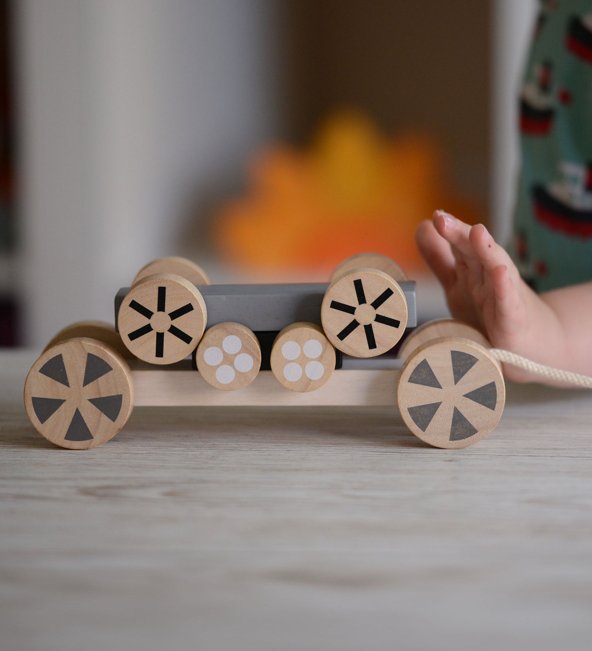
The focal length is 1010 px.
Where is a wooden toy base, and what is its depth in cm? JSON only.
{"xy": [260, 389], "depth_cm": 49.3}
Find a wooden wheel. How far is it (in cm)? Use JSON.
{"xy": [79, 393], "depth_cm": 47.7}
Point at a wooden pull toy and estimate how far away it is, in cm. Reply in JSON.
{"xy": [267, 355], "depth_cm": 50.0}
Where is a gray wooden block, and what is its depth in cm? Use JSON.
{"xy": [271, 304], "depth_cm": 48.8}
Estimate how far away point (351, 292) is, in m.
0.47
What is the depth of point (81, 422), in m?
0.48
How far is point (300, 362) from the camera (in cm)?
48.1
